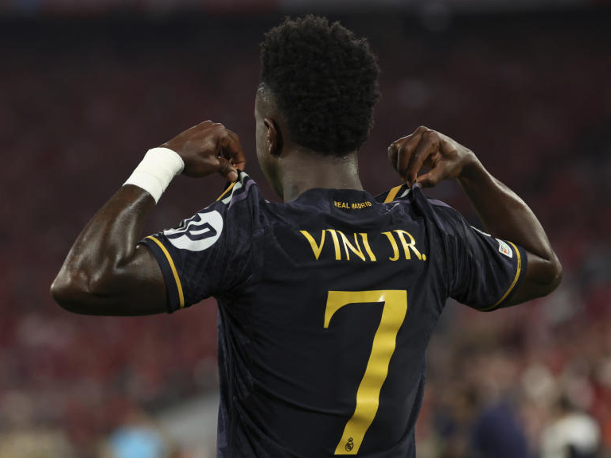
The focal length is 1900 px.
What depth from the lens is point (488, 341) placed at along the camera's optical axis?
69.7 ft

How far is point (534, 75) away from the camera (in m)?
34.1

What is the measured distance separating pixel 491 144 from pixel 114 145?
281 inches

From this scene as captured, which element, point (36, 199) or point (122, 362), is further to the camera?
point (36, 199)

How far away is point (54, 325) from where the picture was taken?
27940 mm

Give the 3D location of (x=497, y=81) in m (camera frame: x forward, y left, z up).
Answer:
(34.44, -3.49, 2.68)

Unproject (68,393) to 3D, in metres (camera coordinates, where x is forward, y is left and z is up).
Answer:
(24.47, 3.06, -2.13)

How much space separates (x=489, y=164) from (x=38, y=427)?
1273cm

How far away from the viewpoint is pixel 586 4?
1269 inches

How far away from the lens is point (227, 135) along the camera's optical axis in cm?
402

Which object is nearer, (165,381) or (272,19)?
(165,381)

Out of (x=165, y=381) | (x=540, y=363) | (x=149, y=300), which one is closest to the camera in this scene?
(x=149, y=300)

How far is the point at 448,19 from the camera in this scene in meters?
34.4

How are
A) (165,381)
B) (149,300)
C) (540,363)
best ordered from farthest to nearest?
(165,381) > (540,363) > (149,300)

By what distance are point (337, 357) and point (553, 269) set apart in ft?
3.13

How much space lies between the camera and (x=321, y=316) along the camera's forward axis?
372 centimetres

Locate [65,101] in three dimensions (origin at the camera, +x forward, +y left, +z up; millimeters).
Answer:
(36644, 4633, 2466)

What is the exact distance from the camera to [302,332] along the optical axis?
3712mm

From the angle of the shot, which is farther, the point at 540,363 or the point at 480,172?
the point at 540,363

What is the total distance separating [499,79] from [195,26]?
239 inches

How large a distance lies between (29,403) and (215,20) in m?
14.1

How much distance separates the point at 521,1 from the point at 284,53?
27694 millimetres

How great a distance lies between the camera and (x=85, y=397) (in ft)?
78.3
